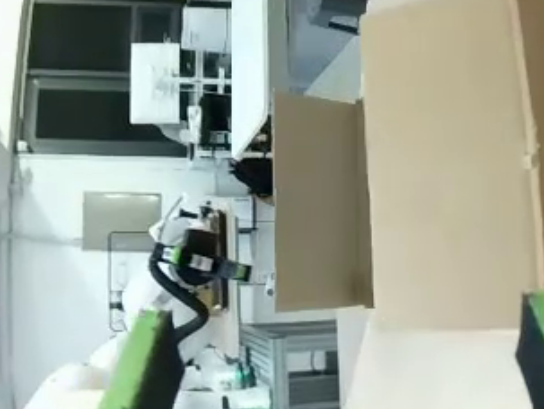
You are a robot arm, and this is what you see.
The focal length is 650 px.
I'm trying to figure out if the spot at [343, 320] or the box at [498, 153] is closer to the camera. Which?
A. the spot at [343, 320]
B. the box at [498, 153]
B
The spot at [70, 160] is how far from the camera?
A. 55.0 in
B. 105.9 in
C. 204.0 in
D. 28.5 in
C
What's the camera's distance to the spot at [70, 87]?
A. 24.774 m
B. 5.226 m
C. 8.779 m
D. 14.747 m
B
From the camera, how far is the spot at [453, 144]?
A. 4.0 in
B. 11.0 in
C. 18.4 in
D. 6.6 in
C
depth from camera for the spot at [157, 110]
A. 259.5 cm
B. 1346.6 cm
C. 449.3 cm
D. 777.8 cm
C
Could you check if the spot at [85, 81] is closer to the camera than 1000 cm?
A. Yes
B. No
A
